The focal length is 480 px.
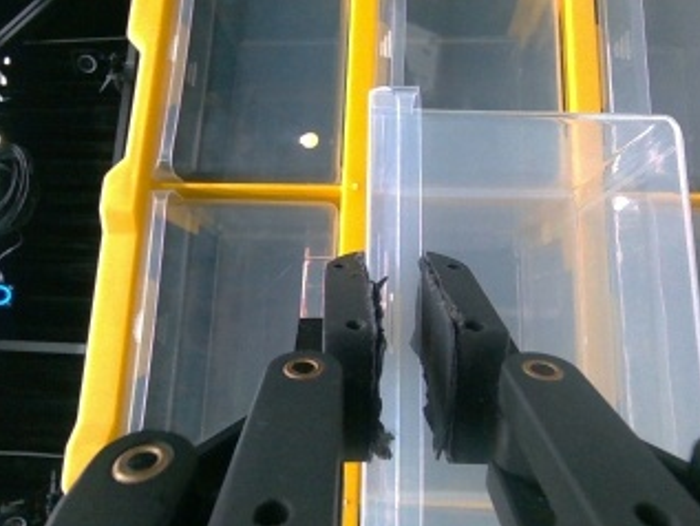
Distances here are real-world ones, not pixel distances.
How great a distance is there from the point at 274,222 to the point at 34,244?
5.612ft

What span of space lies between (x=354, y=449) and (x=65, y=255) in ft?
5.833

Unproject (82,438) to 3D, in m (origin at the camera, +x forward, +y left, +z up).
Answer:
(0.178, 0.100, -0.066)

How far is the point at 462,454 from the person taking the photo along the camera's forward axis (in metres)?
0.086

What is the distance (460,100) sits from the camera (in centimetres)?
21.6

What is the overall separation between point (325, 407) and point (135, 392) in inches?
5.66

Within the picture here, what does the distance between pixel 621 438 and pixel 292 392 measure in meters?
0.045

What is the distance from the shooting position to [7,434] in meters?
1.603

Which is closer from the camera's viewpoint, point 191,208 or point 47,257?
point 191,208

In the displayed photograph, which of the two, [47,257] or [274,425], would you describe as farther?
[47,257]

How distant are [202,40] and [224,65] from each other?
0.051ft

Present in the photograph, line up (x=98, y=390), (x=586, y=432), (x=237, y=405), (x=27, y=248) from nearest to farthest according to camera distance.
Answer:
(x=586, y=432) < (x=98, y=390) < (x=237, y=405) < (x=27, y=248)

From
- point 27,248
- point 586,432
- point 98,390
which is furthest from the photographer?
point 27,248

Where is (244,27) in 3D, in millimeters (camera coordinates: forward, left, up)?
(232, 51, 114)

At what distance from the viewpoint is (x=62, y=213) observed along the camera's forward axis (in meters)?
1.615

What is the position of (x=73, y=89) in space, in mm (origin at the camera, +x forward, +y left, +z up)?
(1931, 1118, 702)

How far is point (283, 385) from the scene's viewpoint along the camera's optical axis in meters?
0.073

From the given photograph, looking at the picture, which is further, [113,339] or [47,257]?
[47,257]

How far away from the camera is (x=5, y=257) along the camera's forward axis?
1.527 m

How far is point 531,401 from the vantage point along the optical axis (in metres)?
0.069

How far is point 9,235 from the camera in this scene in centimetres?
152.4

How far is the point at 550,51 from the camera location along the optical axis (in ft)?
0.695

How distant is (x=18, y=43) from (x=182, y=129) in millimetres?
1883
